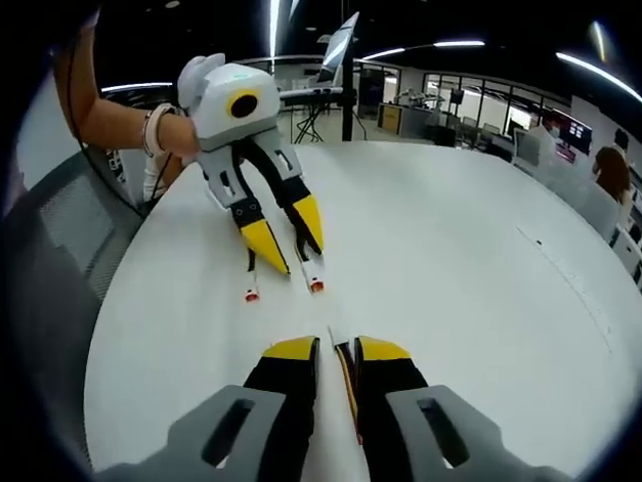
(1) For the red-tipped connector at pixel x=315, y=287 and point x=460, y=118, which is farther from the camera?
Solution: Point x=460, y=118.
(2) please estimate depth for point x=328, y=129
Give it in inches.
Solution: About 142.6 in.
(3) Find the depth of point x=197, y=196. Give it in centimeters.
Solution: About 31.4 cm.
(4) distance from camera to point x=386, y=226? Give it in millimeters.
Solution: About 238 mm.
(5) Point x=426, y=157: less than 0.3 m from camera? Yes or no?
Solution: No.
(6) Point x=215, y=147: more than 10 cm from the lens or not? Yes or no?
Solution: Yes.
